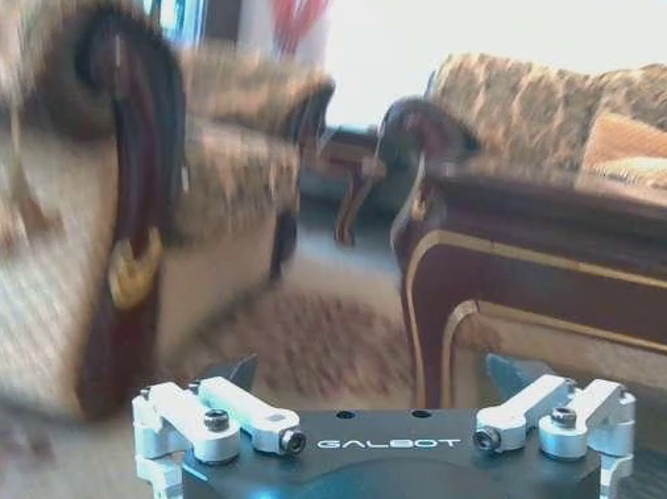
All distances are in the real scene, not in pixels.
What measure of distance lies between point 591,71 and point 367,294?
1778mm

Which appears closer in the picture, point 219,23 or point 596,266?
point 596,266

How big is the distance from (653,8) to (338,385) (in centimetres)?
246.3

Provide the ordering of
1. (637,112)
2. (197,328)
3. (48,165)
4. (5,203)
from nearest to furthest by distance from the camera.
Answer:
(5,203)
(48,165)
(197,328)
(637,112)

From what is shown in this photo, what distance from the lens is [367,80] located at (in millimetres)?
2766

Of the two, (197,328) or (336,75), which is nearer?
(197,328)

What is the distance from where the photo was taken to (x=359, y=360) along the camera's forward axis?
1.229 m

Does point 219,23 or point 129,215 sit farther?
point 219,23

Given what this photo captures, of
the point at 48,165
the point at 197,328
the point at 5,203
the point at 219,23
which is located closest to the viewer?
the point at 5,203

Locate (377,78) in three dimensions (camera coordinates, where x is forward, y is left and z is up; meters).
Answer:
(2.752, -0.235, 0.911)

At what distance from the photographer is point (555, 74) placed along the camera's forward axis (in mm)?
2322

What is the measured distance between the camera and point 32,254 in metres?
0.742

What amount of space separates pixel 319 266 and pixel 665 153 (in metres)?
1.563

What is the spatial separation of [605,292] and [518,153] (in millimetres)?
1723

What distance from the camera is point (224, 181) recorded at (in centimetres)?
94.3

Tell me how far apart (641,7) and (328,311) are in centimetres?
220.5

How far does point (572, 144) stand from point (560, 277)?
1827 mm

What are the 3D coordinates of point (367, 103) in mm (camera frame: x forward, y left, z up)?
(2773, -180, 783)

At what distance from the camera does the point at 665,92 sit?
2252 millimetres

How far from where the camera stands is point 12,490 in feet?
2.259

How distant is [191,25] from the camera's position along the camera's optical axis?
99.33 inches

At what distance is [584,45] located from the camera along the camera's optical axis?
250.7 cm

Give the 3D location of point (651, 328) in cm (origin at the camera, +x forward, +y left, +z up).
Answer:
(72.1, -45.0, -11.2)
